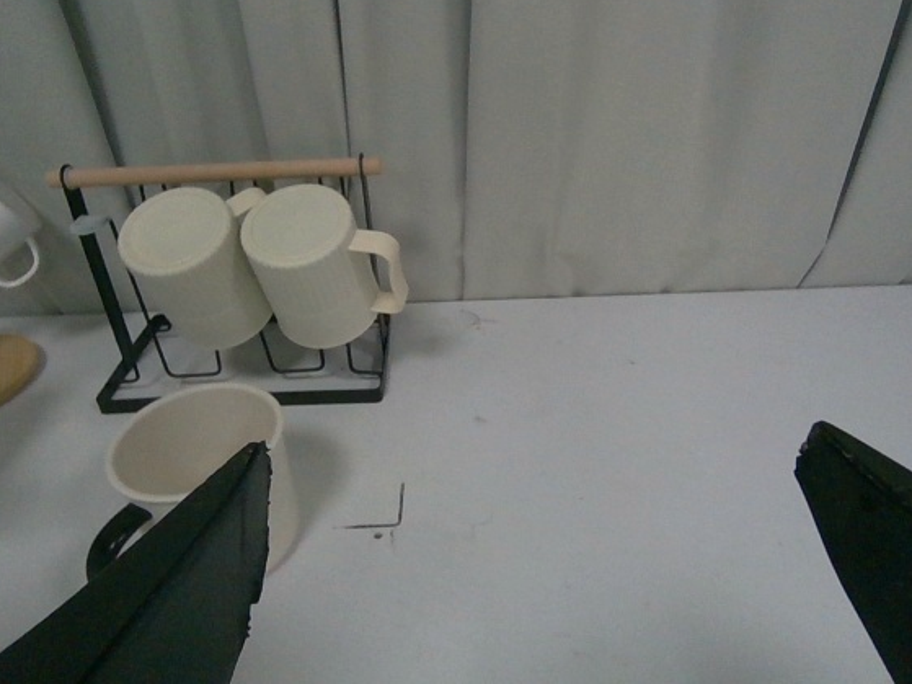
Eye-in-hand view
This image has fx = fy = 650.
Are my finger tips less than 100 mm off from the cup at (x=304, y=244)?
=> No.
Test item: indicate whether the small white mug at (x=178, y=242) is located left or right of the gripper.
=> Left.
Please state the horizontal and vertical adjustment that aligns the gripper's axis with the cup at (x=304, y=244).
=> Left by 103 mm / down by 102 mm.
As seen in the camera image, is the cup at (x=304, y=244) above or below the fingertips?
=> Above.
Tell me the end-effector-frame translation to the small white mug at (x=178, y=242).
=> Left by 182 mm / down by 101 mm / forward by 291 mm.
